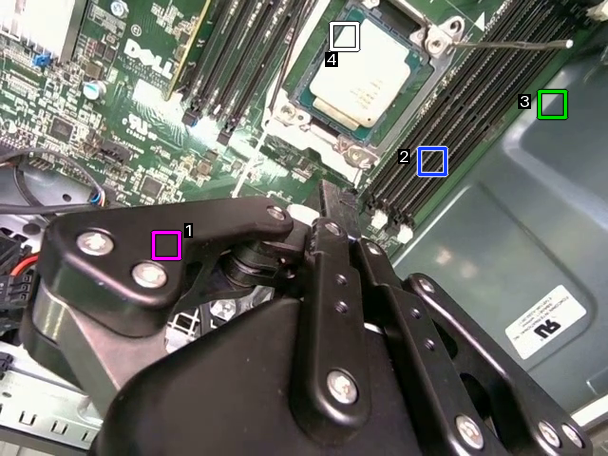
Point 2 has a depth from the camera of 225 mm.
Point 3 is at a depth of 204 mm.
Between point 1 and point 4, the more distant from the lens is point 4.
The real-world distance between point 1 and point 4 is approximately 154 mm.
